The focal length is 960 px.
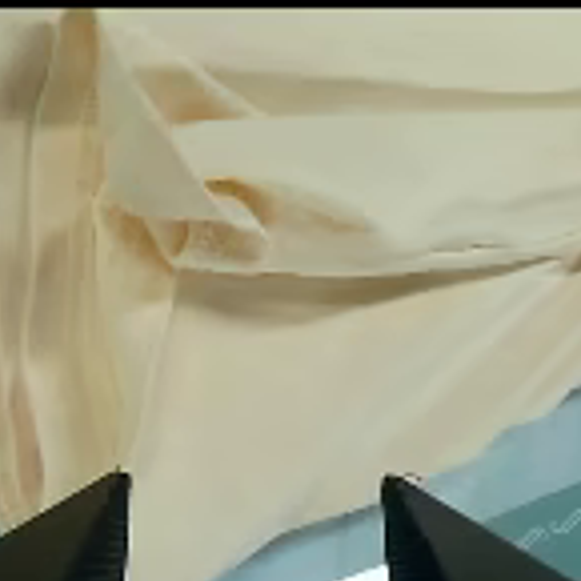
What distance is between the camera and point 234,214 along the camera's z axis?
0.29 metres

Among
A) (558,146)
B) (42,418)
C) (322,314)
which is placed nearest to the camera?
(42,418)

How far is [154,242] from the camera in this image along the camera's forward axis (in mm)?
277

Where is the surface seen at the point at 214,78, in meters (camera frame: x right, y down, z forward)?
(-0.022, -0.062, 0.284)

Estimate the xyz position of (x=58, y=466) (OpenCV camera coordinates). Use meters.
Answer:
(-0.065, 0.049, 0.266)

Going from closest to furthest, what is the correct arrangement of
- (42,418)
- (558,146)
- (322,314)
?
1. (42,418)
2. (322,314)
3. (558,146)

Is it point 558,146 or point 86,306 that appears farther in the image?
point 558,146

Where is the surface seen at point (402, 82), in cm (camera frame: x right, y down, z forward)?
(3.8, -7.1, 33.6)

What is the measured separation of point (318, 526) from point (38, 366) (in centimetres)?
12.8

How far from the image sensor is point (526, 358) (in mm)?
407

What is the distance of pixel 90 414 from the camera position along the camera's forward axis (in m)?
0.27

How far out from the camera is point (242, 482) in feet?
1.02

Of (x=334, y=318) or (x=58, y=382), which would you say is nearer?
(x=58, y=382)

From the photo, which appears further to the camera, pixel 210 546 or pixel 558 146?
pixel 558 146

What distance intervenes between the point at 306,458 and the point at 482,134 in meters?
0.14

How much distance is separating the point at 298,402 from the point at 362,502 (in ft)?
0.18

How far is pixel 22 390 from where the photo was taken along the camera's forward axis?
25.7 centimetres

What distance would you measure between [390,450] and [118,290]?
136mm

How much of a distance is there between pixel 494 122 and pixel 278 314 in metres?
0.12

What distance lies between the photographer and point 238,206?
28.9 cm

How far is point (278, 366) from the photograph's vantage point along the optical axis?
315mm

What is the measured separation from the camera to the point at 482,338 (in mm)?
385

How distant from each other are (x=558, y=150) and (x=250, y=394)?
0.18m
